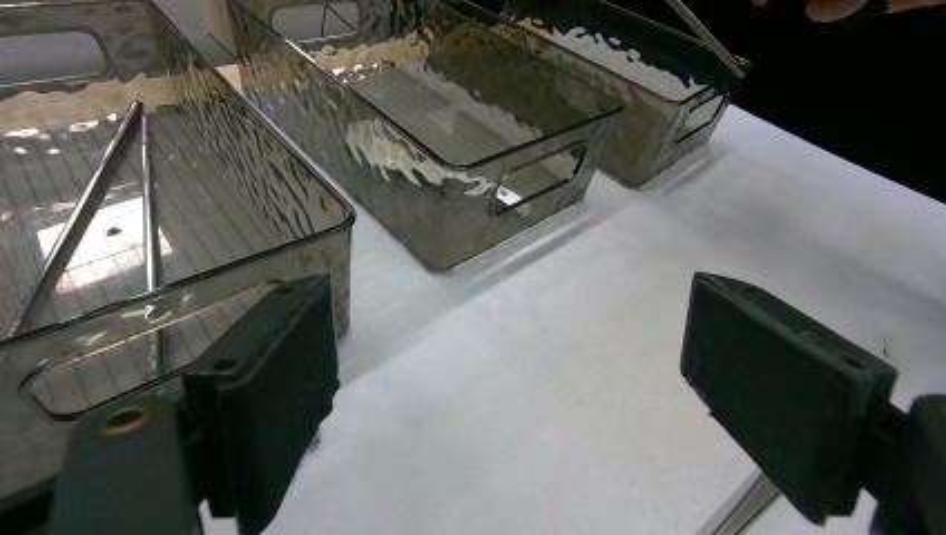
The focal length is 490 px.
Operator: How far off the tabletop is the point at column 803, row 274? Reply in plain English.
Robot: Relative to the tabletop, the height of the point at column 803, row 274 is 0.0 cm.
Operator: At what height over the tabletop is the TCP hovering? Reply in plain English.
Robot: To bring its tips level with the tabletop, the hand must descend 12.4 cm.
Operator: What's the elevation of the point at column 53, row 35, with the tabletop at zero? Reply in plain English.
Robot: The point at column 53, row 35 is 5.5 cm above the tabletop.
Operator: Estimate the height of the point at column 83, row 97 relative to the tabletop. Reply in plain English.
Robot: Relative to the tabletop, the height of the point at column 83, row 97 is 1.5 cm.
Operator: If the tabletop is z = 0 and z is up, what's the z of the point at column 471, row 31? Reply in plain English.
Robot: Relative to the tabletop, the height of the point at column 471, row 31 is 6.8 cm.
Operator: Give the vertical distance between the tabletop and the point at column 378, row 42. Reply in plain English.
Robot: Relative to the tabletop, the height of the point at column 378, row 42 is 2.3 cm.
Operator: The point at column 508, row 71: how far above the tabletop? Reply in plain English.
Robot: The point at column 508, row 71 is 5.5 cm above the tabletop.
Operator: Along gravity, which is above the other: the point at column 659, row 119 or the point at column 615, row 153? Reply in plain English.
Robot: Of the point at column 659, row 119 and the point at column 615, row 153, the point at column 659, row 119 is higher.
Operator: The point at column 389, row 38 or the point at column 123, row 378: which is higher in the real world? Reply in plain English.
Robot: Of the point at column 389, row 38 and the point at column 123, row 378, the point at column 389, row 38 is higher.
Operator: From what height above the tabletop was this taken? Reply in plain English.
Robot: The camera is 20.5 cm above the tabletop.
